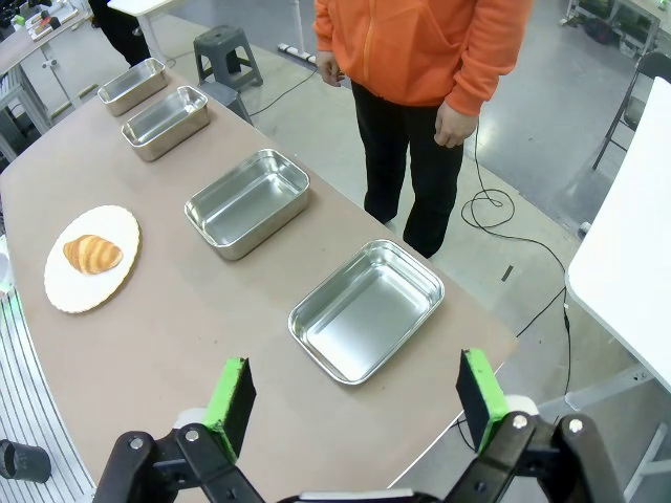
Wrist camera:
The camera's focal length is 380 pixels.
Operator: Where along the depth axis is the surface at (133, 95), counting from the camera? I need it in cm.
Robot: 79.5 cm
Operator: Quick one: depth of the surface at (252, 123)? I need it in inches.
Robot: 83.3 in
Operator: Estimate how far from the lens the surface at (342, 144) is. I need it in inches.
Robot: 77.2 in
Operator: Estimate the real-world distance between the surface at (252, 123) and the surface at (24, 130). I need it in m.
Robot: 1.888 m
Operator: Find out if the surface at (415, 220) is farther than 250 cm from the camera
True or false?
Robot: false
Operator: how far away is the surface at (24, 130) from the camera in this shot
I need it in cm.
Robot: 205.0 cm
